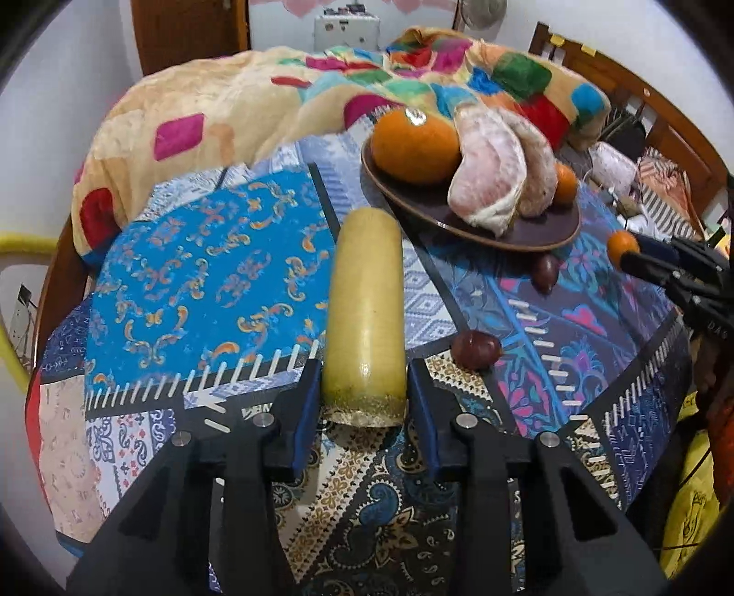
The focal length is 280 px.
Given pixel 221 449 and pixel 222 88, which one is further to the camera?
pixel 222 88

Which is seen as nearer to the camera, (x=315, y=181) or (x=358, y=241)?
(x=358, y=241)

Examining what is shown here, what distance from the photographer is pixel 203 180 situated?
0.934ft

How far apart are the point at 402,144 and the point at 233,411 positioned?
181mm

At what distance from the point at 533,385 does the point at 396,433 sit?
3.11 inches

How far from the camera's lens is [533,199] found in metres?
0.178

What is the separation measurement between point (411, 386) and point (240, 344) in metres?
0.090

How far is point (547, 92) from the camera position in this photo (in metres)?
0.417

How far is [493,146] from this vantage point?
15.9cm

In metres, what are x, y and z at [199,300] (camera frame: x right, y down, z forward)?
(-0.102, 0.003, 0.149)

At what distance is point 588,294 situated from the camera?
16.4 centimetres

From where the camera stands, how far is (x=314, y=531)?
0.290 ft

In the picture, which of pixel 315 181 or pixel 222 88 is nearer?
pixel 315 181

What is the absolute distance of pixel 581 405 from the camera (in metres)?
0.119

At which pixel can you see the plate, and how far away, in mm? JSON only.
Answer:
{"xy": [542, 232], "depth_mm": 179}

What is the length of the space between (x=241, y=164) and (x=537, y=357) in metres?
0.393

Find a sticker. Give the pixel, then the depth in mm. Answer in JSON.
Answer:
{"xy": [415, 117], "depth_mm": 156}

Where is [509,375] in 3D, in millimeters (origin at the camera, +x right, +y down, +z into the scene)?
(75, 42, 132)

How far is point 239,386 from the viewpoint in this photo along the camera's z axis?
124 millimetres

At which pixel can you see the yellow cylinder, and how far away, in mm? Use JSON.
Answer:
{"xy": [367, 312], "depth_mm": 118}
